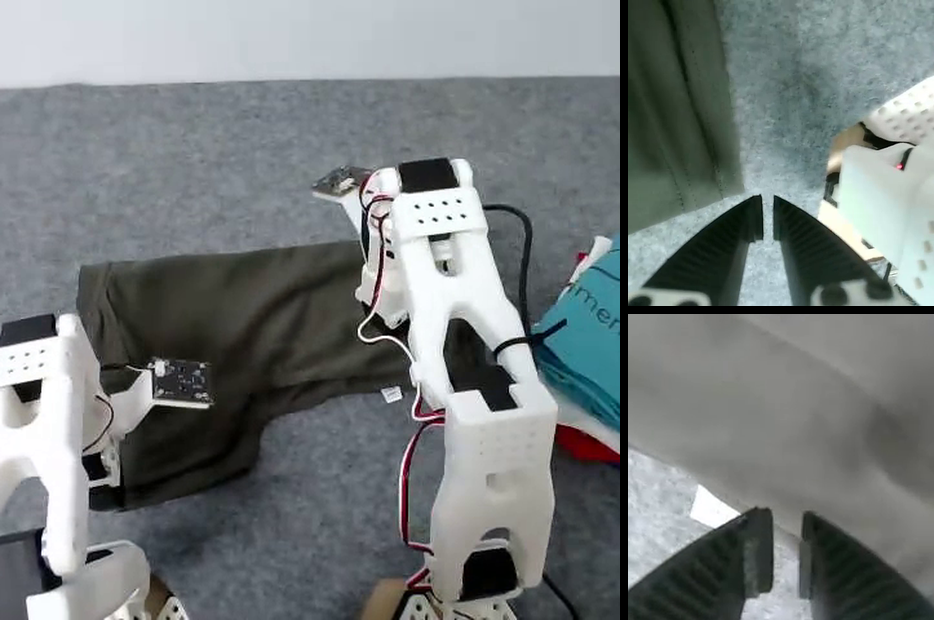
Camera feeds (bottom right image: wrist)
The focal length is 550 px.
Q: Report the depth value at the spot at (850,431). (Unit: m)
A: 0.158 metres.
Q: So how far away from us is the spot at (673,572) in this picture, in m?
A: 0.107 metres.
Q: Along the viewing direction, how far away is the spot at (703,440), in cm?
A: 16.7 centimetres.
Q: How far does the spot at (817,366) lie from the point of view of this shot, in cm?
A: 15.0 centimetres.
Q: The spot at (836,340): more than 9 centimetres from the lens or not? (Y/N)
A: Y.
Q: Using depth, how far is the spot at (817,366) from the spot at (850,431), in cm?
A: 2.2 centimetres.
